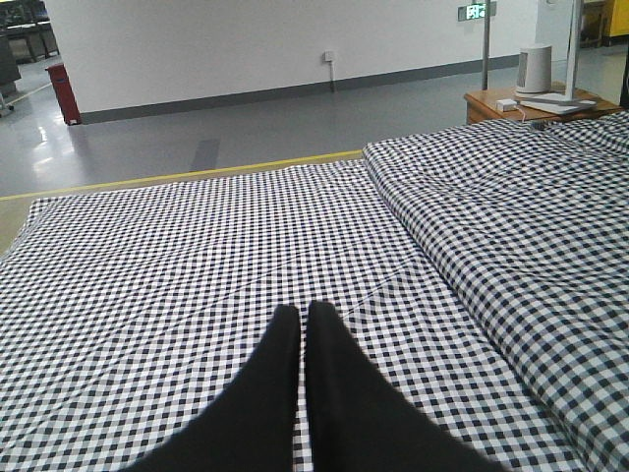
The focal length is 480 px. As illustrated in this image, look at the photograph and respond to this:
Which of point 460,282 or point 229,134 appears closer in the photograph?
point 460,282

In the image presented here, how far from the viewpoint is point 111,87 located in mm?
4590

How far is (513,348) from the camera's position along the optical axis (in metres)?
0.671

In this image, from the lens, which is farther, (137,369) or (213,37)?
(213,37)

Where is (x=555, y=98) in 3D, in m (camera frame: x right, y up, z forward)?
(0.897, 0.420, 1.748)

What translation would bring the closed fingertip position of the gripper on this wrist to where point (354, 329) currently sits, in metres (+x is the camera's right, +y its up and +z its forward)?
(0.081, -0.153, 0.663)

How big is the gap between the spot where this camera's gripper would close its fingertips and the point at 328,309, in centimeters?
0.9

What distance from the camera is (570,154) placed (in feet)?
3.979

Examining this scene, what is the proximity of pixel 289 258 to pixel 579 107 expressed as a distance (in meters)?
1.180

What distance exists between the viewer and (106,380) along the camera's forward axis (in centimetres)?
77.7

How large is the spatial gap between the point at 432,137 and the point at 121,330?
101.6 centimetres

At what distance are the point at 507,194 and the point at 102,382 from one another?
34.25 inches

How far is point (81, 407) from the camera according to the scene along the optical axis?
2.403 feet

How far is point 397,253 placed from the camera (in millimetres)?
1002

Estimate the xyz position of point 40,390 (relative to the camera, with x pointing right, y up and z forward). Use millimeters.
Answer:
(-416, -276, 775)

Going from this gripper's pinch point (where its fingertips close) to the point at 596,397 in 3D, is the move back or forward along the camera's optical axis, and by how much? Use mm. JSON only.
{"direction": "forward", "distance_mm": 430}

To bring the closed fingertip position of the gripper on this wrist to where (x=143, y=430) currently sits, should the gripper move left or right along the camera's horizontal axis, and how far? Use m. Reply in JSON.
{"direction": "left", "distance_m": 0.222}

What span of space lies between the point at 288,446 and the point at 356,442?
0.040ft

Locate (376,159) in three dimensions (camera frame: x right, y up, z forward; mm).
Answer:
(204, 159, 1361)

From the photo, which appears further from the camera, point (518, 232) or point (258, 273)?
point (258, 273)

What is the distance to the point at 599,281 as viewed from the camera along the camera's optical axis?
0.739 m

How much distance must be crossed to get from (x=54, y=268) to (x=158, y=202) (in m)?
0.367

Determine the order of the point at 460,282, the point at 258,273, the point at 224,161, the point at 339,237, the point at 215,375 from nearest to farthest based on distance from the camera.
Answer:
the point at 215,375 < the point at 460,282 < the point at 258,273 < the point at 339,237 < the point at 224,161

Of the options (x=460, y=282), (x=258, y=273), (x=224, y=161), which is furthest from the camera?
(x=224, y=161)

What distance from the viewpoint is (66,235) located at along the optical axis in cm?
130.2

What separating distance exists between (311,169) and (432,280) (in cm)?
74.4

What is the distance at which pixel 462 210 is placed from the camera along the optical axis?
997mm
